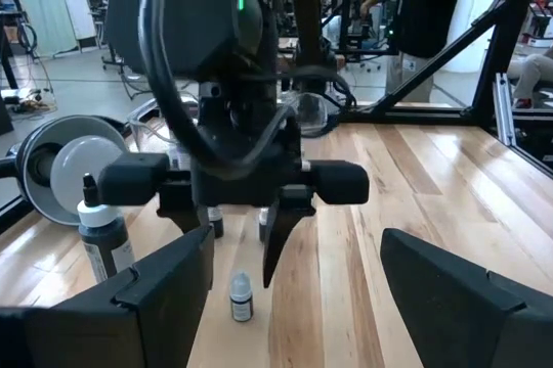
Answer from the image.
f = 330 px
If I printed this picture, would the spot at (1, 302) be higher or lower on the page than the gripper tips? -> Lower
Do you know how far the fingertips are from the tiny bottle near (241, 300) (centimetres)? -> 17.4 cm
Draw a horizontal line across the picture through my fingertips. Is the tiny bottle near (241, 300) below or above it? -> Below
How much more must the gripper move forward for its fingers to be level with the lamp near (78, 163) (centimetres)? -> 25.4 cm
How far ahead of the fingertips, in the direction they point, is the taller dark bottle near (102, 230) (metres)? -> 0.133 m
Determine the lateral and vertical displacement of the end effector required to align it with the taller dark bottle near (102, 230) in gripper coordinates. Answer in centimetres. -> Left 14.4 cm; down 6.4 cm
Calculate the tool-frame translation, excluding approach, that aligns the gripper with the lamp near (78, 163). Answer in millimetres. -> Left 228 mm; down 44 mm
